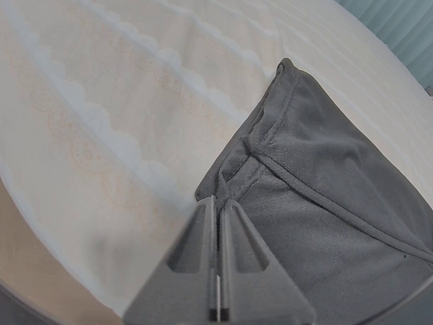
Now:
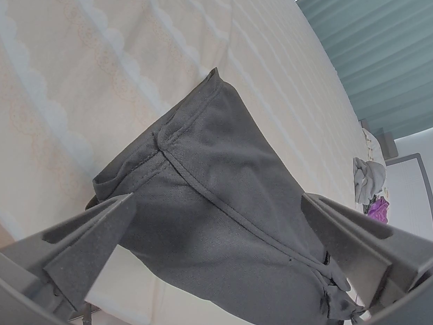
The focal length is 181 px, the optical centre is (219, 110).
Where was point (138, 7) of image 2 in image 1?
[183, 25]
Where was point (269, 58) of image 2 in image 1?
[322, 45]
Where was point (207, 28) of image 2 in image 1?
[255, 30]
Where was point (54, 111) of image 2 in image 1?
[123, 141]
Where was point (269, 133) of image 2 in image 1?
[353, 121]
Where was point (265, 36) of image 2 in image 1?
[309, 25]
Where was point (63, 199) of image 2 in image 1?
[149, 242]
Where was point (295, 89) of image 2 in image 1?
[358, 70]
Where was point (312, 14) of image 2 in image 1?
out of view
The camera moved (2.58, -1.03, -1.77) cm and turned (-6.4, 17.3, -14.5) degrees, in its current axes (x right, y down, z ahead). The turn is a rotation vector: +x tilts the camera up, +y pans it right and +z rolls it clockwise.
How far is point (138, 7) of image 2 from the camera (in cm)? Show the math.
Match in image 1: (183, 25)
Lens distortion: too large to triangulate
Estimated depth ≈ 17.5 cm
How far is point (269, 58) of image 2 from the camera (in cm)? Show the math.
Match in image 1: (322, 45)
Lens distortion: too large to triangulate
Estimated depth ≈ 36.3 cm
